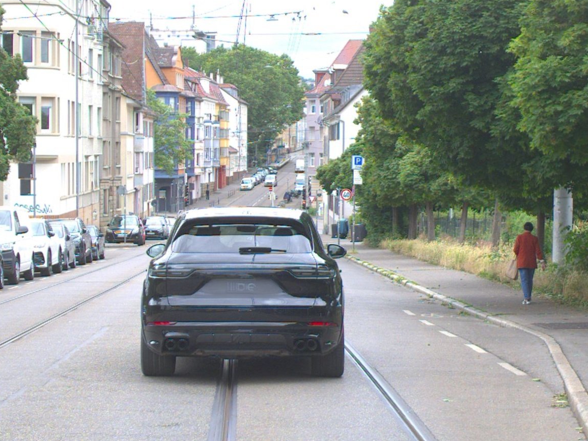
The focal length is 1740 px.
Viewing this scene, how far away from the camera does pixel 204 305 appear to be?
51.9 feet

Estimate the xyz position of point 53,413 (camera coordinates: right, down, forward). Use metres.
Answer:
(-1.95, 1.56, 14.12)

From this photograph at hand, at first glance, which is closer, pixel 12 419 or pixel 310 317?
pixel 12 419

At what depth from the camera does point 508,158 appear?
3302cm

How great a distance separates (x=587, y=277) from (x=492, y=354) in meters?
13.7

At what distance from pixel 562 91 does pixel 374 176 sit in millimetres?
50638

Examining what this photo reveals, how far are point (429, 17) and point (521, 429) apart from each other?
18.8m

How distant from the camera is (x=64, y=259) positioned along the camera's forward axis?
4857 cm

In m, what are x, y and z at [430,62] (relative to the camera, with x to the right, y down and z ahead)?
(2.40, -2.76, 30.74)

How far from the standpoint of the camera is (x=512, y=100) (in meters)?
30.4

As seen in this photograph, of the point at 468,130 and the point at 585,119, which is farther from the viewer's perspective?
the point at 468,130

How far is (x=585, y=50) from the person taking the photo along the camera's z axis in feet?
79.5

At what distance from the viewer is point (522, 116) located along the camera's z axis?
29507 millimetres

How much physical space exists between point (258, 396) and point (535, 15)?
15.0 m

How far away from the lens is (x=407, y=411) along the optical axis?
48.8 feet

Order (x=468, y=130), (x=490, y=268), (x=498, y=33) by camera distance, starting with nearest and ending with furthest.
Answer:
(x=498, y=33) → (x=468, y=130) → (x=490, y=268)

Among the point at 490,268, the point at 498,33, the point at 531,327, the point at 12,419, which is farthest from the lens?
the point at 490,268

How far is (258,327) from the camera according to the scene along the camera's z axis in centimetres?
1588

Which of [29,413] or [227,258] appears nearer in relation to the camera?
[29,413]

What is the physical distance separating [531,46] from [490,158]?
749cm

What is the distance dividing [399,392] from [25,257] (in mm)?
27265

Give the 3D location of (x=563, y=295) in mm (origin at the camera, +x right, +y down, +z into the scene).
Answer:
(5581, 1546, 36212)

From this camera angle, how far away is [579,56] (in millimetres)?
24771
